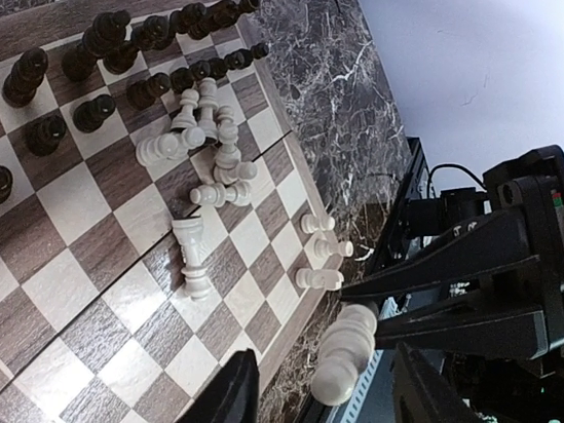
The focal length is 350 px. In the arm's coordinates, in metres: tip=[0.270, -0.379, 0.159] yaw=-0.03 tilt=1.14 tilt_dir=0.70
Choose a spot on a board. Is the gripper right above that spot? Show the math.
Board: at (104, 340)
Where the gripper would land: (326, 364)
Offset right in the image ≈ -0.015 m
Offset up in the image ≈ -0.013 m, after correcting for the viewing angle (in raw pixels, the point is above the landing spot)
Image right, in the arm's axes = (cos(yaw), sin(yaw)) = (cos(-0.03), sin(-0.03)) = (1.000, -0.030)
Image up, in the arm's axes = (-sin(yaw), cos(yaw)) = (0.030, 1.000)
Move = offset right · image right + offset up · image up = -0.015 · (1.000, -0.030) + (-0.013) · (0.030, 1.000) = (-0.015, -0.013) m
Goal = tip + move = (0.270, -0.379) + (-0.015, -0.013) = (0.255, -0.392) m
Length of the move = √((-0.015)² + (-0.013)²) = 0.01985 m
Lined up (within 0.02 m)? 0.01985 < 0.02, so yes
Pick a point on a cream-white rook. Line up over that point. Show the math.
Cream-white rook: at (188, 230)
Where the gripper would land: (326, 364)
Offset right in the image ≈ 0.028 m, after correcting for the viewing angle (in raw pixels, the point is left of the landing spot)
Offset up in the image ≈ 0.046 m
Image right, in the arm's axes = (cos(yaw), sin(yaw)) = (cos(-0.03), sin(-0.03)) = (1.000, -0.030)
Image up, in the arm's axes = (-sin(yaw), cos(yaw)) = (0.030, 1.000)
Move = offset right · image right + offset up · image up = 0.028 · (1.000, -0.030) + 0.046 · (0.030, 1.000) = (0.029, 0.045) m
Goal = tip + move = (0.270, -0.379) + (0.029, 0.045) = (0.299, -0.334) m
Length of the move = √(0.029² + 0.045²) = 0.054 m
Lined up to begin with (within 0.02 m)? 0.054 ≥ 0.02, so no
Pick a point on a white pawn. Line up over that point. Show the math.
White pawn: at (156, 148)
Where the gripper would land: (326, 364)
Offset right in the image ≈ 0.000 m
Offset up in the image ≈ 0.084 m
Image right, in the arm's axes = (cos(yaw), sin(yaw)) = (cos(-0.03), sin(-0.03)) = (1.000, -0.030)
Image up, in the arm's axes = (-sin(yaw), cos(yaw)) = (0.030, 1.000)
Move = offset right · image right + offset up · image up = 0.000 · (1.000, -0.030) + 0.084 · (0.030, 1.000) = (0.003, 0.084) m
Goal = tip + move = (0.270, -0.379) + (0.003, 0.084) = (0.273, -0.295) m
Length of the move = √(0.003² + 0.084²) = 0.084 m
Lined up to begin with (within 0.02 m)? 0.084 ≥ 0.02, so no
